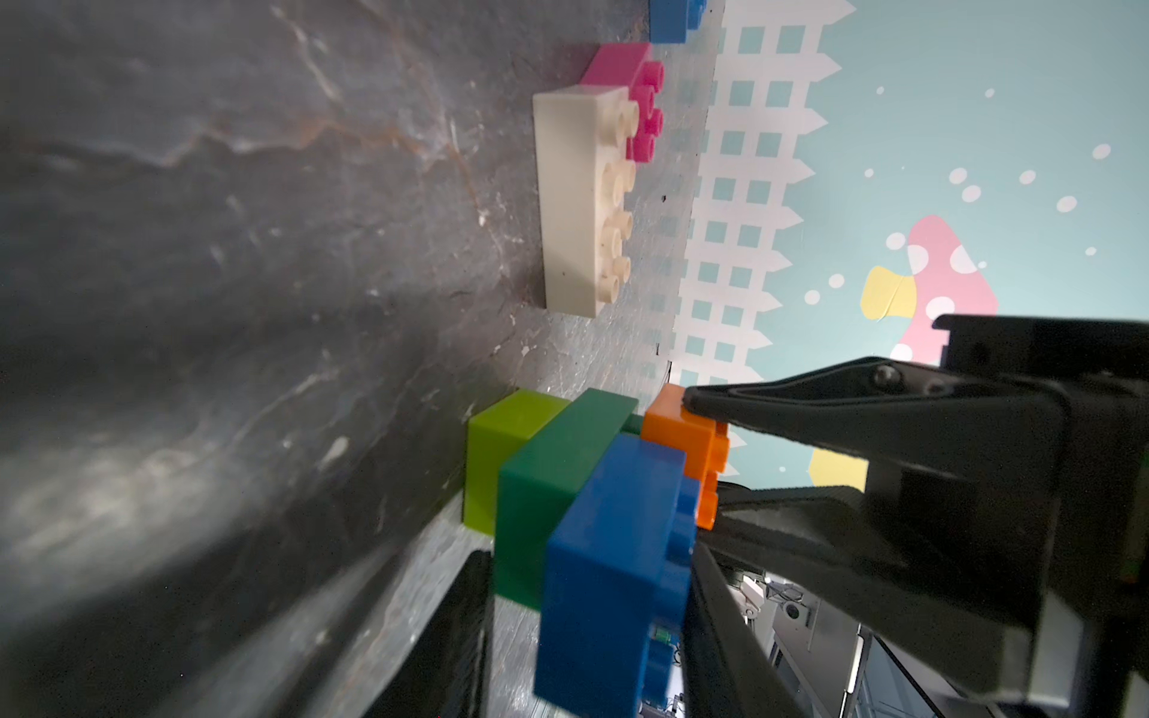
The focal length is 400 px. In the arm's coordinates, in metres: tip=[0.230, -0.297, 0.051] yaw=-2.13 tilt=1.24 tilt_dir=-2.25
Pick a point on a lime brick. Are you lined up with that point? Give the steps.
Lime brick: at (504, 427)
Spot straight below the gripper: (536, 559)
Offset right in the picture ≈ 0.021 m, ignoring height (the point only appears left of the landing spot because of the viewpoint)
Offset up in the picture ≈ 0.018 m
Picture right, in the arm's axes = (cos(yaw), sin(yaw)) = (cos(-2.13), sin(-2.13)) = (-0.531, -0.848)
Picture up, in the arm's axes = (-sin(yaw), cos(yaw)) = (0.848, -0.531)
Move = offset right × picture right + offset up × picture up = 0.021 × (-0.531, -0.848) + 0.018 × (0.848, -0.531) = (0.004, -0.027) m
Target = tip + move = (0.230, -0.297) + (0.004, -0.027) = (0.234, -0.324) m
Length of the move = √(0.004² + (-0.027)²) = 0.027 m
Lined up (within 0.02 m)? 0.027 ≥ 0.02, so no
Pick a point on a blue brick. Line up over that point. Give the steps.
Blue brick: at (620, 547)
Spot straight below the gripper: (536, 559)
Offset right in the picture ≈ -0.002 m
Offset up in the picture ≈ 0.019 m
Picture right, in the arm's axes = (cos(yaw), sin(yaw)) = (cos(-2.13), sin(-2.13)) = (-0.531, -0.848)
Picture up, in the arm's axes = (-sin(yaw), cos(yaw)) = (0.848, -0.531)
Move = offset right × picture right + offset up × picture up = -0.002 × (-0.531, -0.848) + 0.019 × (0.848, -0.531) = (0.017, -0.008) m
Target = tip + move = (0.230, -0.297) + (0.017, -0.008) = (0.247, -0.305) m
Length of the move = √(0.017² + (-0.008)²) = 0.019 m
Already lined up (within 0.02 m)? 0.019 < 0.02, so yes
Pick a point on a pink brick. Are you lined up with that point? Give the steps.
Pink brick: at (620, 66)
Spot straight below the gripper: (536, 559)
Offset right in the picture ≈ 0.116 m
Offset up in the picture ≈ 0.094 m
Picture right, in the arm's axes = (cos(yaw), sin(yaw)) = (cos(-2.13), sin(-2.13)) = (-0.531, -0.848)
Picture up, in the arm's axes = (-sin(yaw), cos(yaw)) = (0.848, -0.531)
Move = offset right × picture right + offset up × picture up = 0.116 × (-0.531, -0.848) + 0.094 × (0.848, -0.531) = (0.018, -0.148) m
Target = tip + move = (0.230, -0.297) + (0.018, -0.148) = (0.248, -0.445) m
Length of the move = √(0.018² + (-0.148)²) = 0.149 m
Lined up (within 0.02 m)? 0.149 ≥ 0.02, so no
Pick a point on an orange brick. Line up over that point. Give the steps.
Orange brick: at (680, 429)
Spot straight below the gripper: (536, 559)
Offset right in the picture ≈ 0.049 m
Offset up in the picture ≈ 0.005 m
Picture right, in the arm's axes = (cos(yaw), sin(yaw)) = (cos(-2.13), sin(-2.13)) = (-0.531, -0.848)
Picture up, in the arm's axes = (-sin(yaw), cos(yaw)) = (0.848, -0.531)
Move = offset right × picture right + offset up × picture up = 0.049 × (-0.531, -0.848) + 0.005 × (0.848, -0.531) = (-0.022, -0.044) m
Target = tip + move = (0.230, -0.297) + (-0.022, -0.044) = (0.208, -0.341) m
Length of the move = √((-0.022)² + (-0.044)²) = 0.049 m
Already lined up (within 0.02 m)? 0.049 ≥ 0.02, so no
